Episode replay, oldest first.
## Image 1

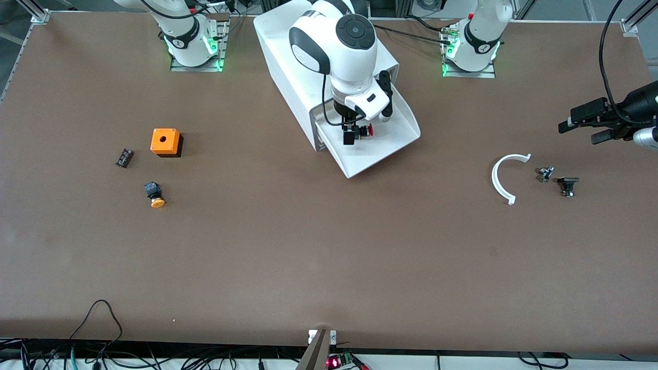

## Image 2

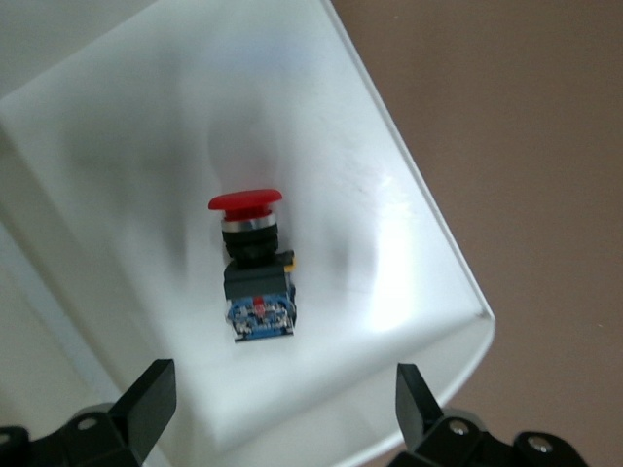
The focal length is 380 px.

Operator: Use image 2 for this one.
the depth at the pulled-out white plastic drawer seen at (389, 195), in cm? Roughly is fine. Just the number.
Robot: 22
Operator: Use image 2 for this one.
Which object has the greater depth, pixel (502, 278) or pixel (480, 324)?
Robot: pixel (502, 278)
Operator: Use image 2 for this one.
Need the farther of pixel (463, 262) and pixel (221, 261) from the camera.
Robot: pixel (463, 262)
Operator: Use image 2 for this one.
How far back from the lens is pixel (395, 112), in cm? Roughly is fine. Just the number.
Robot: 35
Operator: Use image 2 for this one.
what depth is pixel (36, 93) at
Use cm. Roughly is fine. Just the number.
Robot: 21
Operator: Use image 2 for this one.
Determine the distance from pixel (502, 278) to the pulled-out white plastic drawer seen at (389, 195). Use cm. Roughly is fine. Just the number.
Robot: 22
